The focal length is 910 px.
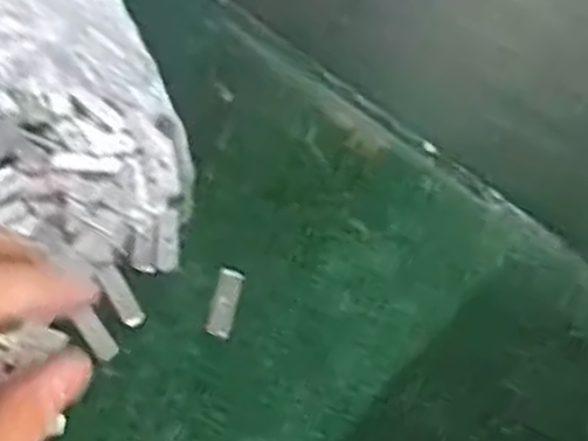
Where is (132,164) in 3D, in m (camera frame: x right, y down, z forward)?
(-0.063, -0.022, 0.355)

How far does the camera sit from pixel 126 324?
1.090ft

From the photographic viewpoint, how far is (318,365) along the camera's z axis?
325 millimetres

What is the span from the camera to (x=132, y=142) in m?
0.358

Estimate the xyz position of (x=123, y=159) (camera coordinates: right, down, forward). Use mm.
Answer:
(-67, -23, 356)

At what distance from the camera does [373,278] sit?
1.113ft

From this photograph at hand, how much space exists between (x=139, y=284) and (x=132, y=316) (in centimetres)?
1.2

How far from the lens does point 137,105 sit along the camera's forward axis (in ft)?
1.202

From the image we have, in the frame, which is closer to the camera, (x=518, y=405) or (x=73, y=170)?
(x=518, y=405)

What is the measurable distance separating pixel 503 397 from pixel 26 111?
0.704ft

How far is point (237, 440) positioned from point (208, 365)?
0.097ft

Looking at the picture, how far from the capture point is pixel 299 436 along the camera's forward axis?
12.36 inches

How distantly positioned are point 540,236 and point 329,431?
0.357 feet

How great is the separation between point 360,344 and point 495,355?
0.048 m

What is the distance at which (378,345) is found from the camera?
329 mm

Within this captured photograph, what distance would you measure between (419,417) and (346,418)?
0.025 m

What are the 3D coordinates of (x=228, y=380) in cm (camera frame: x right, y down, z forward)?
(-2.4, 5.8, 32.3)

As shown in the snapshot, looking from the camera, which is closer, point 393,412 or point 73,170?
point 393,412

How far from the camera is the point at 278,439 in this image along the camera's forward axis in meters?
0.313

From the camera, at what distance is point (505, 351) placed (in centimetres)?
32.8
